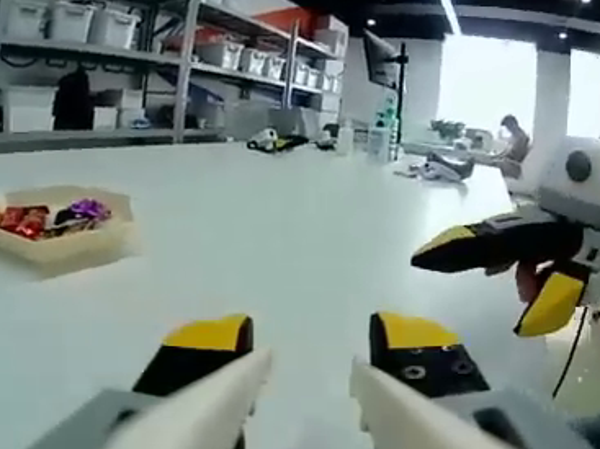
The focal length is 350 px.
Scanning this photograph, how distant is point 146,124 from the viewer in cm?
238.5

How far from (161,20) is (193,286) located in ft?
10.304

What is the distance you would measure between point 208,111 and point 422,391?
308.7cm

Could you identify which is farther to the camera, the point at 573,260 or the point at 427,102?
the point at 427,102

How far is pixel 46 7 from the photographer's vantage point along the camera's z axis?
132.7cm

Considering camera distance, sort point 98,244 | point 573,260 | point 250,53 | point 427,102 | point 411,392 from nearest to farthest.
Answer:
1. point 411,392
2. point 573,260
3. point 98,244
4. point 250,53
5. point 427,102

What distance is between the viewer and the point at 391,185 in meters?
0.841

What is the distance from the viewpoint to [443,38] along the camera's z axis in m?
4.789

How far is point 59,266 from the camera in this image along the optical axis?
259 mm

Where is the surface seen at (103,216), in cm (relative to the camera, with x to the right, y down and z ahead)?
(-22.7, -0.1, 35.6)

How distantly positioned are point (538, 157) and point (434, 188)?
5042 mm

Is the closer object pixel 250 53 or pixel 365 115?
pixel 250 53

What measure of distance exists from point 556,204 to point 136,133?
240.0 centimetres

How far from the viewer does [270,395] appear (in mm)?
181

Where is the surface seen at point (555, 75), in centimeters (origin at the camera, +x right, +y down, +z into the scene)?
(408.1, -215.5, 398.9)

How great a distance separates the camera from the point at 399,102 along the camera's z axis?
2088 mm

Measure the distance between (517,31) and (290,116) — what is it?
415.1cm

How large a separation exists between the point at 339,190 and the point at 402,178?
0.324 m

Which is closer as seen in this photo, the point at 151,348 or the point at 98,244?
the point at 151,348

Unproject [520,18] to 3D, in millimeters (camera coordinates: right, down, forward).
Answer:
(3327, -2899, 3666)

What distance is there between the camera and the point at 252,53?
2859 millimetres

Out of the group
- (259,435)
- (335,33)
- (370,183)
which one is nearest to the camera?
(259,435)

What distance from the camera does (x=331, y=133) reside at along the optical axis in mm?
1654
